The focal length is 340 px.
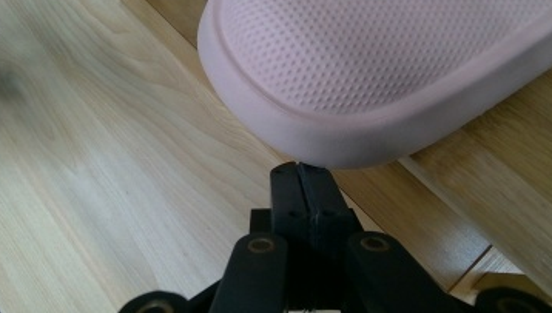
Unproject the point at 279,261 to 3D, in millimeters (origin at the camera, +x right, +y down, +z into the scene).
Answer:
(1, 22, 68)

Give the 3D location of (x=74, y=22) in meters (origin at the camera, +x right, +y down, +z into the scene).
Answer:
(-0.228, -0.152, 0.376)

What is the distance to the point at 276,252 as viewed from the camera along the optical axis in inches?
2.82

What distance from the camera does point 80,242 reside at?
1.003 feet

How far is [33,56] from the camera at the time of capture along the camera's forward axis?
1.206 feet

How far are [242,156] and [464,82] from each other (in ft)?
0.723

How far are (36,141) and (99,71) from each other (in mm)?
96

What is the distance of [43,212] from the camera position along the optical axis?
1.038 feet

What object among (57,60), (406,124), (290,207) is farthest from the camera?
(57,60)

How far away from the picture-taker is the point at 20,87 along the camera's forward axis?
1.172 feet

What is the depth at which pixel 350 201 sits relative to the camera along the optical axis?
0.972ft

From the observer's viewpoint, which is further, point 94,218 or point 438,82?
point 94,218

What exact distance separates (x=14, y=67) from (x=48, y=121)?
8.4 cm

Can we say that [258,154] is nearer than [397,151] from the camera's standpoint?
No

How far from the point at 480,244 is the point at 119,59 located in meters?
0.392

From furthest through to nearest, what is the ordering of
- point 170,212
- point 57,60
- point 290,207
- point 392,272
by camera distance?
1. point 57,60
2. point 170,212
3. point 290,207
4. point 392,272

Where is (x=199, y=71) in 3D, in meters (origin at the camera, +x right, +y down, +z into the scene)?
(-0.079, -0.088, 0.348)

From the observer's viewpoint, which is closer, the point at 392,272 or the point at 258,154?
the point at 392,272

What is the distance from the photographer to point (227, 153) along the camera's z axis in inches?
12.66

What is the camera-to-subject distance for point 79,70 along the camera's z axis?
358 millimetres

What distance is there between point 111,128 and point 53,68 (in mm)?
105

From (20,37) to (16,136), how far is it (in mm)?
121

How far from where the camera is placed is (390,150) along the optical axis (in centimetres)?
11.3
